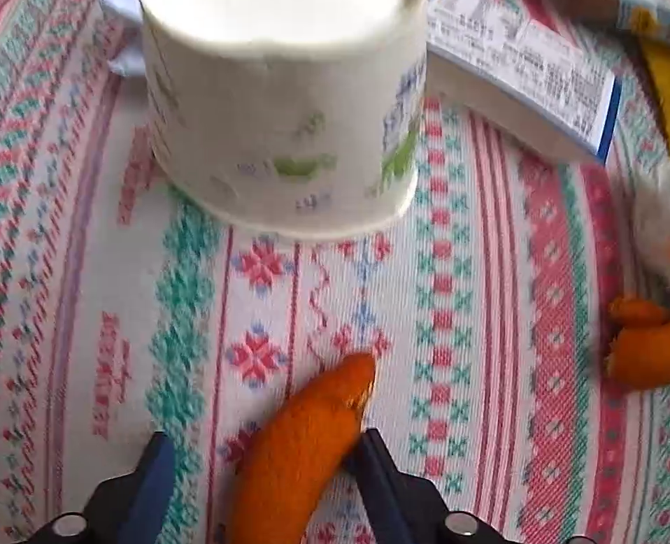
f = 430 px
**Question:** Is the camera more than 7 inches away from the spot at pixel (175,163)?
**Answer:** no

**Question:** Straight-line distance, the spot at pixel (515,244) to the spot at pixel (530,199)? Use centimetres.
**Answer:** ~1.9 centimetres

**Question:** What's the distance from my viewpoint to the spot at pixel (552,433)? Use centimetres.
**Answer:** About 11.8 centimetres.

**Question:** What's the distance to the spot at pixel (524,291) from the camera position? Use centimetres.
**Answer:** Roughly 13.0 centimetres.

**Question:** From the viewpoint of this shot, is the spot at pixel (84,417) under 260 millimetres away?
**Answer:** yes

